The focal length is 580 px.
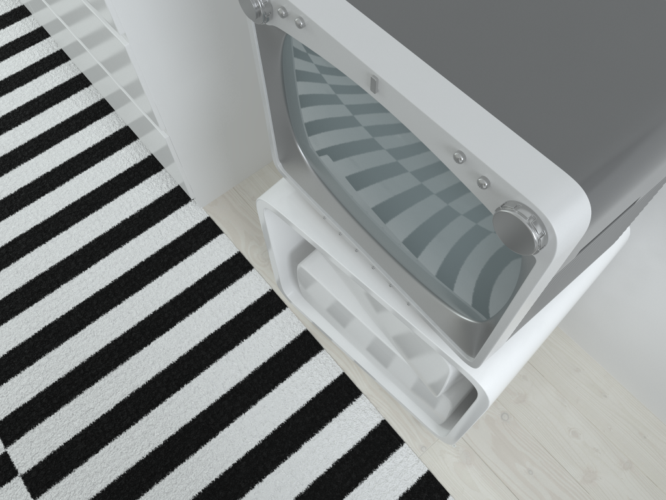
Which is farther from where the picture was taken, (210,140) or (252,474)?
(210,140)

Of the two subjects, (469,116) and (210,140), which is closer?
(469,116)

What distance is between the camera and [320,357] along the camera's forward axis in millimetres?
1247

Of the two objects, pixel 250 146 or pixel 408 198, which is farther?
pixel 250 146

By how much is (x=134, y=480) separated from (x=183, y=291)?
41cm

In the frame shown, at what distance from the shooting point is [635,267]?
0.97 metres

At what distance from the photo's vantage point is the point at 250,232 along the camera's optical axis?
1.40 meters

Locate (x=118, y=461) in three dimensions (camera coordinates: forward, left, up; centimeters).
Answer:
(115, 43, -42)

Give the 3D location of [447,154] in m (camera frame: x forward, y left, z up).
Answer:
(0.48, -0.09, 0.08)

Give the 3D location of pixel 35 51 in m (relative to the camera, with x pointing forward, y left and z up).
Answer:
(1.70, 0.88, 0.59)

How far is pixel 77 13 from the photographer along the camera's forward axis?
3.73 feet

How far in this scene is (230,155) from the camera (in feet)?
4.48

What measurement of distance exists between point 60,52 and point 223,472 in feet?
4.28

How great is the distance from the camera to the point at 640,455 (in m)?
1.14

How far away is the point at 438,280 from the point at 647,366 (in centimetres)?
66

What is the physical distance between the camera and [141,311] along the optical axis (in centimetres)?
131

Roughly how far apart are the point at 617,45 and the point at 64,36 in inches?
53.9

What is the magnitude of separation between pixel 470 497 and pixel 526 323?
0.56 m

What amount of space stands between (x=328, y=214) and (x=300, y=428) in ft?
1.81

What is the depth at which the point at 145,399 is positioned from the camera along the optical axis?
1212mm

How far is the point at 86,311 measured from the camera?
131 cm

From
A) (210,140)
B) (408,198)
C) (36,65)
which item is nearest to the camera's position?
(408,198)

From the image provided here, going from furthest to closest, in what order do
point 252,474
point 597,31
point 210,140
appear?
1. point 210,140
2. point 252,474
3. point 597,31
